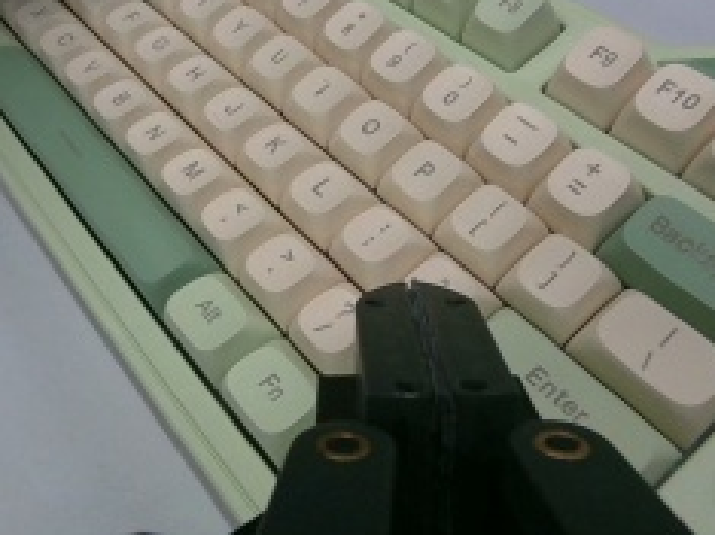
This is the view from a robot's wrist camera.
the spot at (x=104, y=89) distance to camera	18 centimeters
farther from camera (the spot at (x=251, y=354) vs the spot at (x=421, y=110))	The spot at (x=421, y=110)
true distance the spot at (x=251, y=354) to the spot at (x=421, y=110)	7 centimeters
